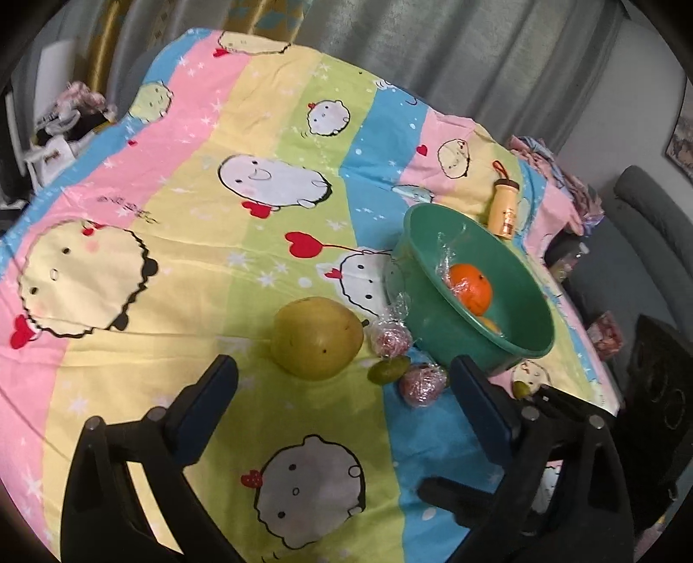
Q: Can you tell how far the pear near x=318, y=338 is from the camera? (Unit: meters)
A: about 0.149 meters
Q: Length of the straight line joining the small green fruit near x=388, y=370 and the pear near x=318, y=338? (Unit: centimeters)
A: about 6.9 centimeters
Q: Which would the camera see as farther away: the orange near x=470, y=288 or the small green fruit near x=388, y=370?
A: the orange
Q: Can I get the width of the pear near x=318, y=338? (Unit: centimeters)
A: about 5.7 centimeters
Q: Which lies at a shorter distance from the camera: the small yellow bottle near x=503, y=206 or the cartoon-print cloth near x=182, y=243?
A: the cartoon-print cloth
